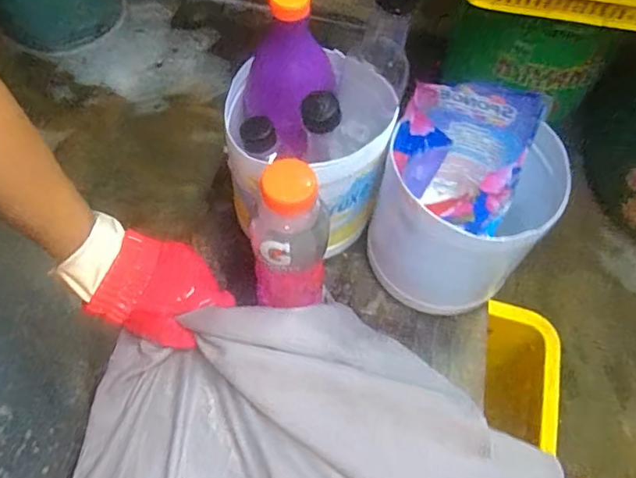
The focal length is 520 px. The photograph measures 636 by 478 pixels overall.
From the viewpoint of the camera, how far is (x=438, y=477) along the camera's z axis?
0.451 metres

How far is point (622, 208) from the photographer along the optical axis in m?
1.265

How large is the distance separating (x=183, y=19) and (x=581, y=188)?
1.297 metres

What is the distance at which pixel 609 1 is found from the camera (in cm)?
92.7

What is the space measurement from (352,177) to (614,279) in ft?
3.587

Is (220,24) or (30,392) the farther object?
(220,24)

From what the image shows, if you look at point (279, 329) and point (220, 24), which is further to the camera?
point (220, 24)

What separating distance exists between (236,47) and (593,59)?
3.329ft

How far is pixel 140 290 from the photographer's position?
0.478m

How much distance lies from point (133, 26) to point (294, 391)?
61.10 inches

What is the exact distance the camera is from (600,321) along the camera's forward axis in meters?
1.229

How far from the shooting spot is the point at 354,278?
1.835ft

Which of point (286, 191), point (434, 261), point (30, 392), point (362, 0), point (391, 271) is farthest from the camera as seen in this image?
point (362, 0)

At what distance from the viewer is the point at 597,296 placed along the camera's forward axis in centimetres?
125.5

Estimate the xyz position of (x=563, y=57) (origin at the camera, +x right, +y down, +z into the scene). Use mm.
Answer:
(533, -393, 1112)

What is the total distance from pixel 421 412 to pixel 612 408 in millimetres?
892

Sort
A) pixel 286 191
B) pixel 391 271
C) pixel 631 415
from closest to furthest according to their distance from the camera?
pixel 286 191
pixel 391 271
pixel 631 415

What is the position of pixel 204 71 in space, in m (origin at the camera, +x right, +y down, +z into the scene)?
(-0.349, -0.514, 1.585)

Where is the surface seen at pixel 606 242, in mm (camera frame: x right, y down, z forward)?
(724, 9, 1292)

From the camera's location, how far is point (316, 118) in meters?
0.394

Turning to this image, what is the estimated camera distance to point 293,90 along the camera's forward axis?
1.453ft

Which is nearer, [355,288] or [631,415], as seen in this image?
[355,288]

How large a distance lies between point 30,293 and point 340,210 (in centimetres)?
49.5
